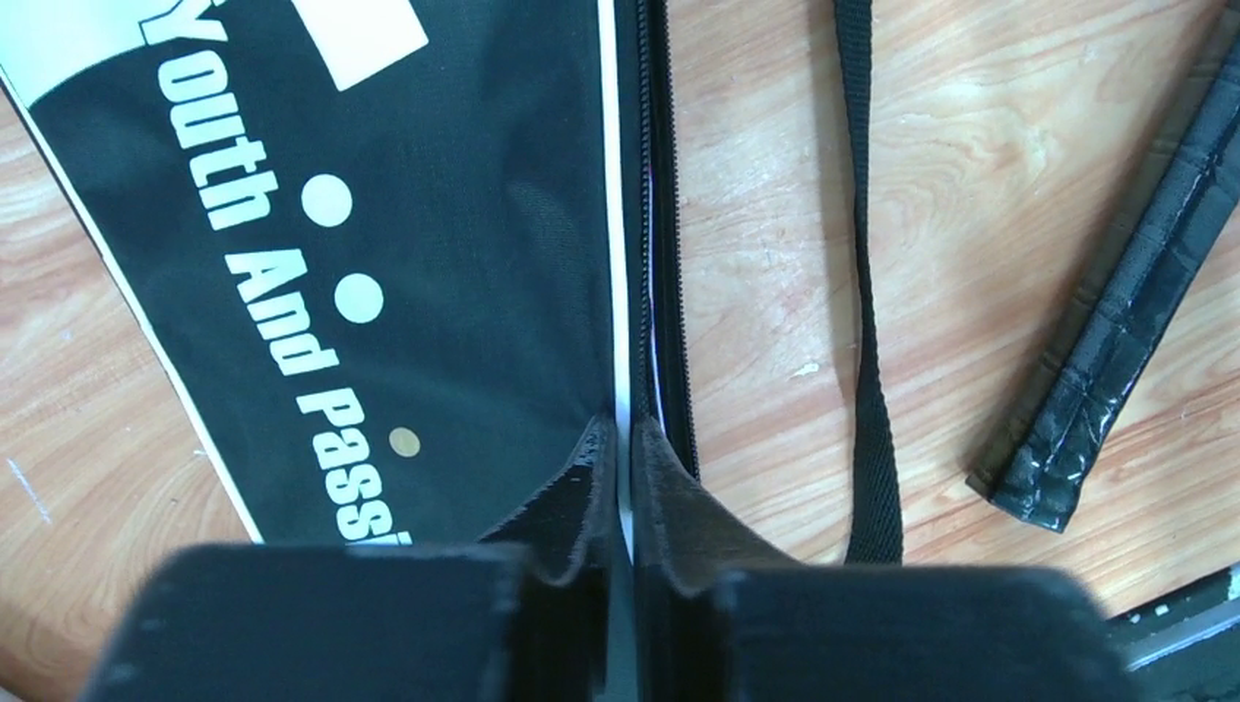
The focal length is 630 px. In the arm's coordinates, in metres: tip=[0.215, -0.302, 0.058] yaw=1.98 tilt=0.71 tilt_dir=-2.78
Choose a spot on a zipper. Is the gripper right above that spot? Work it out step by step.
Zipper: at (660, 347)
Where the gripper would land: (620, 391)
Gap right in the picture: about 0.011 m
Gap up in the picture: about 0.014 m
Picture right, in the arm's axes = (cos(yaw), sin(yaw)) = (cos(1.98), sin(1.98)) = (-0.398, 0.917)
Picture up, in the arm's axes = (-sin(yaw), cos(yaw)) = (-0.917, -0.398)
Move = gap right * picture right + gap up * picture up = 0.011 * (-0.398, 0.917) + 0.014 * (-0.917, -0.398) = (-0.017, 0.005) m
Target = tip + move = (0.215, -0.302) + (-0.017, 0.005) = (0.198, -0.297) m
Distance to move = sqrt((-0.017)^2 + 0.005^2) = 0.018 m
Lined up (within 0.02 m)? 0.018 < 0.02, so yes
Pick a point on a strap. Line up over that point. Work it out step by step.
Strap: at (876, 541)
Where the gripper would land: (620, 391)
Gap right in the picture: about 0.088 m
Gap up in the picture: about -0.054 m
Picture right, in the arm's axes = (cos(yaw), sin(yaw)) = (cos(1.98), sin(1.98)) = (-0.398, 0.917)
Picture up, in the arm's axes = (-sin(yaw), cos(yaw)) = (-0.917, -0.398)
Move = gap right * picture right + gap up * picture up = 0.088 * (-0.398, 0.917) + (-0.054) * (-0.917, -0.398) = (0.014, 0.102) m
Target = tip + move = (0.215, -0.302) + (0.014, 0.102) = (0.229, -0.200) m
Distance to move = sqrt(0.014^2 + 0.102^2) = 0.103 m
Already lined up (within 0.02 m)? 0.103 >= 0.02, so no
